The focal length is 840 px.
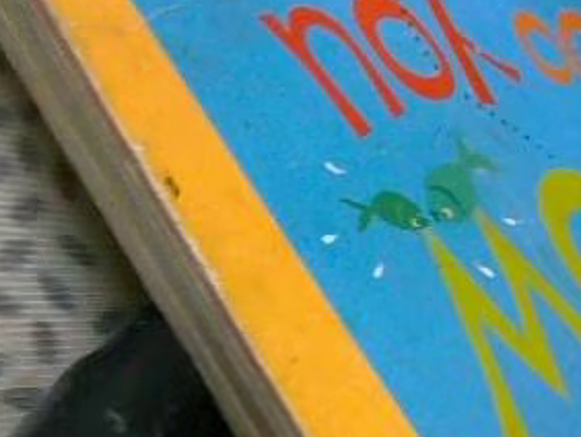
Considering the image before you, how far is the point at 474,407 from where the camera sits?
0.292ft

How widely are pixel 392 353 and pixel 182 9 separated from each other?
0.045 metres

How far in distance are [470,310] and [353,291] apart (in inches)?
0.71

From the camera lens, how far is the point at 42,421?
0.237 ft

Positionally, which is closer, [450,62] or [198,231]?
[198,231]

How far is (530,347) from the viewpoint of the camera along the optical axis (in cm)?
10.1

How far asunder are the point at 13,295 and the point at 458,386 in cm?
4.8

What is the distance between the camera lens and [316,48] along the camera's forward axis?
0.110 m

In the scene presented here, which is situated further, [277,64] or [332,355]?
[277,64]

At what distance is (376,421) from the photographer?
8.0cm

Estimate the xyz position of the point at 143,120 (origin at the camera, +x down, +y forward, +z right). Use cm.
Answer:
(-0.9, 8.8, -1.4)

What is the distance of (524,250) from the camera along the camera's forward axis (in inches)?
4.43

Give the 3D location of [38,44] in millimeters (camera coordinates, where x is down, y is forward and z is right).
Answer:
(-17, 92, -25)

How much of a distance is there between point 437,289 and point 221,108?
3.1 cm

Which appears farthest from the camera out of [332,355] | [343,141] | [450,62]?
[450,62]

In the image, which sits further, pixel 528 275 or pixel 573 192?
pixel 573 192

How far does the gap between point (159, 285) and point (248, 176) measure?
15mm

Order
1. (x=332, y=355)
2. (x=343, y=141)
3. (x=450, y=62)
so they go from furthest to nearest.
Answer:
(x=450, y=62) → (x=343, y=141) → (x=332, y=355)

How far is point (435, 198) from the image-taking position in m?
0.107

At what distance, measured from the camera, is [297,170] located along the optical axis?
0.310 ft

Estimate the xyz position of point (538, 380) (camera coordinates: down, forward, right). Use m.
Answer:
(0.020, 0.098, 0.030)

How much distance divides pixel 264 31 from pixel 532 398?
0.054 meters

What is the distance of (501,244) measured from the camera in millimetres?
110
